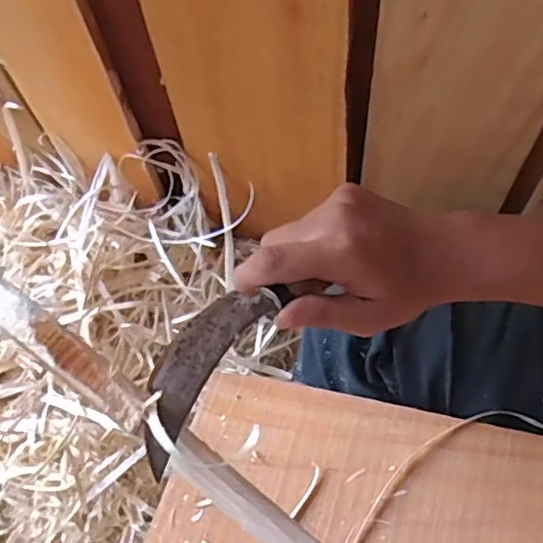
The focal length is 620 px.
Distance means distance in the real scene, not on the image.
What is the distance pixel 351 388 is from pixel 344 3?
278mm

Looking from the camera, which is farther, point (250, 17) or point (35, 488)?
point (35, 488)

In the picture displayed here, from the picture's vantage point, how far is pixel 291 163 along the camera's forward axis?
1.920ft

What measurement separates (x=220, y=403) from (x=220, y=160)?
0.806 ft

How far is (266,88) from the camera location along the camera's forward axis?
20.16 inches

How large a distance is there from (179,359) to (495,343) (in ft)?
0.925

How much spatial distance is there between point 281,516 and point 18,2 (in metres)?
0.463

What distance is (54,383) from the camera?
653 mm

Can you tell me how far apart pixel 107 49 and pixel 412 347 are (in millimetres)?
361

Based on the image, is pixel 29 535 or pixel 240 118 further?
pixel 29 535

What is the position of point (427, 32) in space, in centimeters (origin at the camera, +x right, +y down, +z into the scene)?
(10.3, -15.6, 41.4)

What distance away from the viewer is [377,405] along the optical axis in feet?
1.564

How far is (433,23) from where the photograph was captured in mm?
405

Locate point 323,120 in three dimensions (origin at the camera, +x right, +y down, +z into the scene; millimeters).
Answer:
(44, -123, 522)

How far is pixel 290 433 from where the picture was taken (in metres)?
0.478

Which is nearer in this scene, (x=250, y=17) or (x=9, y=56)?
(x=250, y=17)

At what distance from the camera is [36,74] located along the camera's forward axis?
23.99 inches

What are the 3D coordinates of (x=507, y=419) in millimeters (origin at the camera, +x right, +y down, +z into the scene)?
(179, 112, 450)

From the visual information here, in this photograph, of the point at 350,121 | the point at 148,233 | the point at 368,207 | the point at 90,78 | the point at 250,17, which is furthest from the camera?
the point at 148,233

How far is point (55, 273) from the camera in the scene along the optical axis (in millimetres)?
704

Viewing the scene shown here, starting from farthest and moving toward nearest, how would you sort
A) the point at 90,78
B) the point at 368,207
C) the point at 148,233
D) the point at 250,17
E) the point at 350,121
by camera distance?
the point at 148,233
the point at 90,78
the point at 350,121
the point at 250,17
the point at 368,207

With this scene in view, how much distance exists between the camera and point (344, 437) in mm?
470

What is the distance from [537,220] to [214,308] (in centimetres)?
20.8
